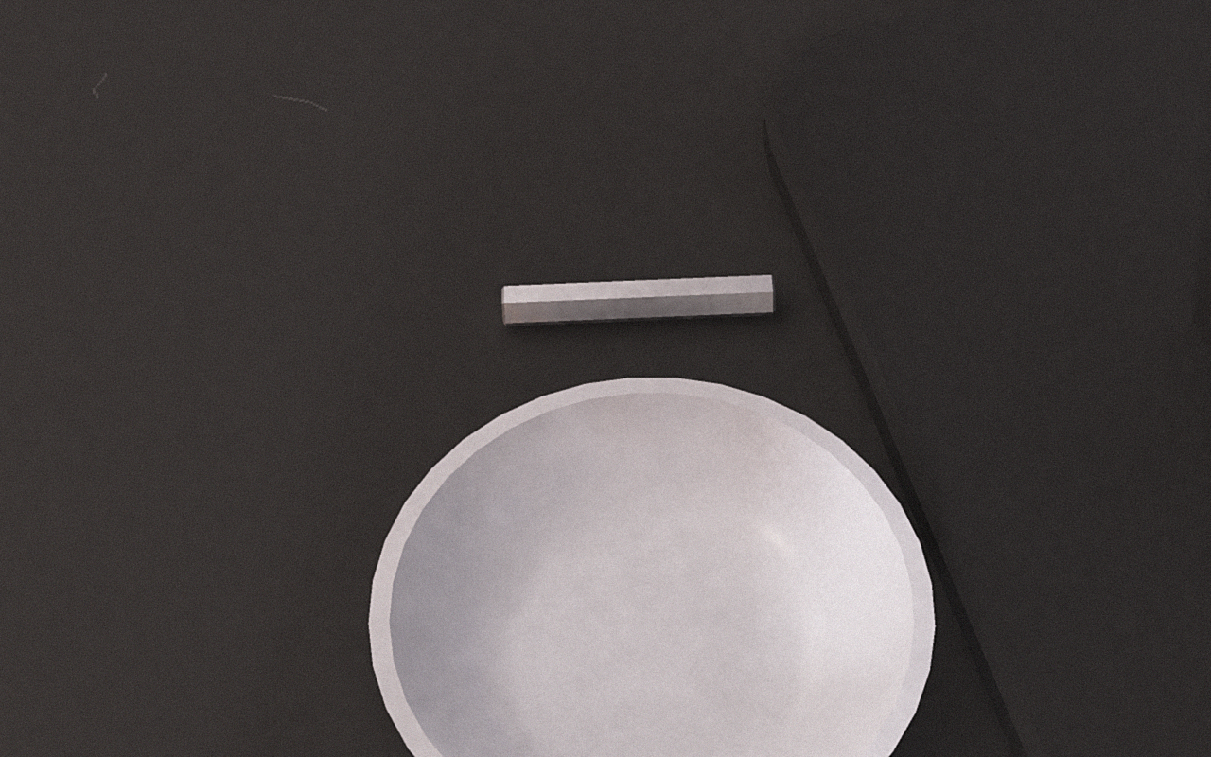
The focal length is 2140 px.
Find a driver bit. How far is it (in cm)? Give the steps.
Pixel: (638, 300)
Edges: (502, 306), (775, 295)
Apparent size = sqrt((775 - 502)**2 + (306 - 295)**2) = 273 px
Actual size ~ 4.6 cm
Depth = focal length * actual size / apparent size = 2140 * 4.6 / 273 = 36.1 cm
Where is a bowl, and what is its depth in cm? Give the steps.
Pixel: (652, 586)
Edges: (377, 567), (926, 567)
Apparent size = 926 - 377 = 549 px
Actual size ~ 8.1 cm
Depth = focal length * actual size / apparent size = 2140 * 8.1 / 549 = 31.6 cm
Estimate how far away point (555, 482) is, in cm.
33.6
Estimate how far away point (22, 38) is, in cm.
41.2
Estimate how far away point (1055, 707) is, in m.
0.31
